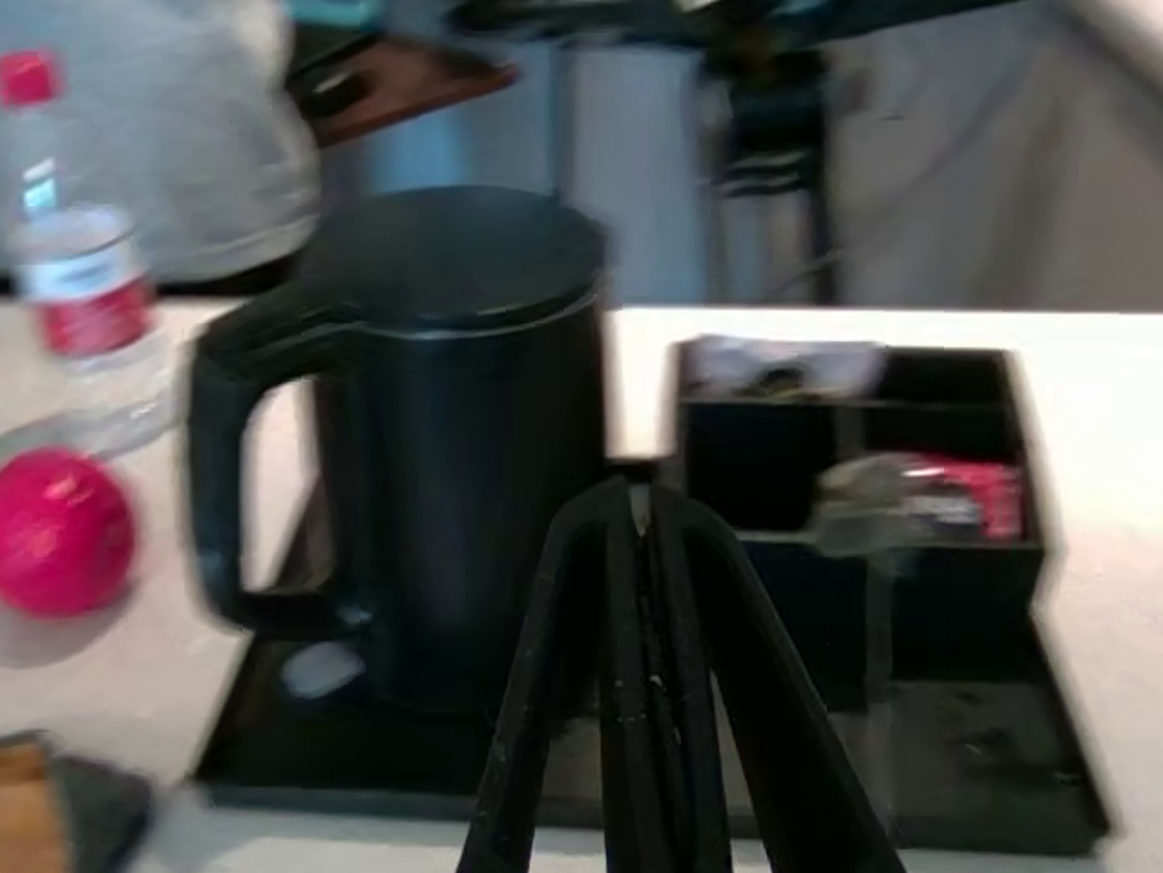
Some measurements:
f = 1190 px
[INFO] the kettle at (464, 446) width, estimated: 161 millimetres
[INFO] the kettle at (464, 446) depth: 436 millimetres
